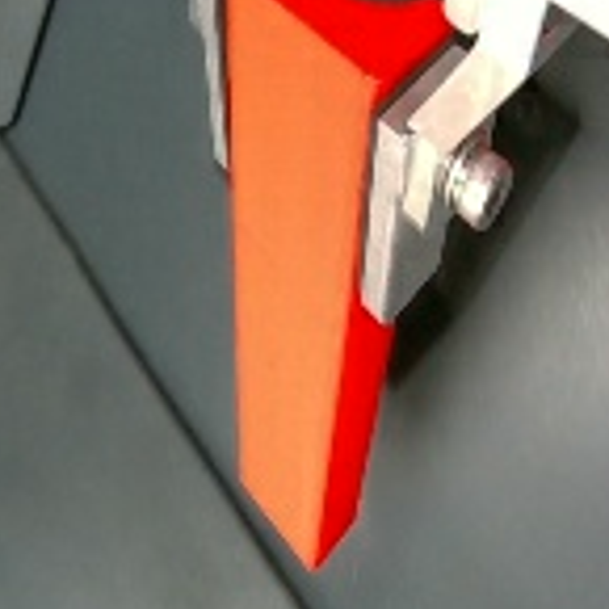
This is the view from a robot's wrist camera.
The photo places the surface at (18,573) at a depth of 35.4 centimeters.
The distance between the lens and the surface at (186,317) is 38.3 centimeters.
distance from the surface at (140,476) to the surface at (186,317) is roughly 7.4 centimeters
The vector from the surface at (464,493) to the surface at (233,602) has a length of 13.3 centimeters.
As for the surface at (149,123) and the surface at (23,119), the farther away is the surface at (23,119).
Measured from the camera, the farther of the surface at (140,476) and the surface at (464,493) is the surface at (140,476).
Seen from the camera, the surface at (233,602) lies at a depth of 34.8 centimeters.
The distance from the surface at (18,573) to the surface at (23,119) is 22.8 centimeters.
